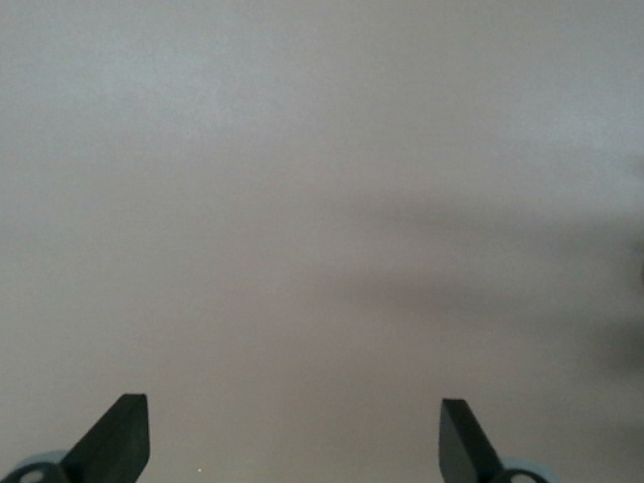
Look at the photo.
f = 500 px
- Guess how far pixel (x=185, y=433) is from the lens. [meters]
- 0.670 meters.
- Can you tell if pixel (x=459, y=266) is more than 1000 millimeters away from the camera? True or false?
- False.
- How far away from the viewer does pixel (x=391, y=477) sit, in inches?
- 26.7 inches.
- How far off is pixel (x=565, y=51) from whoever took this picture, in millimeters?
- 571 millimeters.
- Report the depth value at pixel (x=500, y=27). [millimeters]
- 567 millimeters.
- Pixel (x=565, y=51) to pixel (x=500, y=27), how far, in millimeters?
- 82 millimeters.
